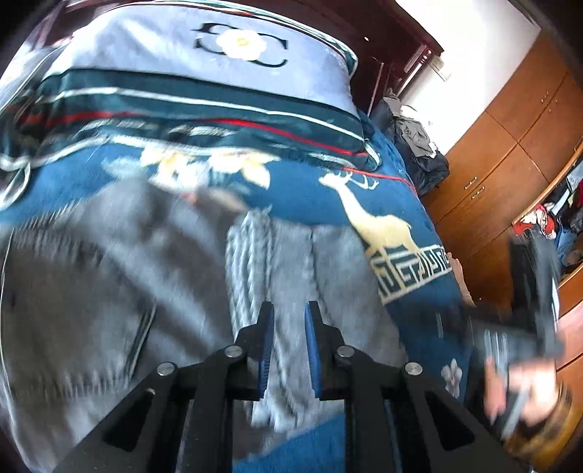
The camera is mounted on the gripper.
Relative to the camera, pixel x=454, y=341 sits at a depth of 10.7 inches.
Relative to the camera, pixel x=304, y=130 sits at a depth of 13.0 inches.
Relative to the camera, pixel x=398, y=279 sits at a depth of 11.5 inches.
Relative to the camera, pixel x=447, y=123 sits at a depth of 37.9 inches.
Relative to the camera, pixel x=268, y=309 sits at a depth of 4.2 inches.
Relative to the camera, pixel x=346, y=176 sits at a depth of 14.5 inches.
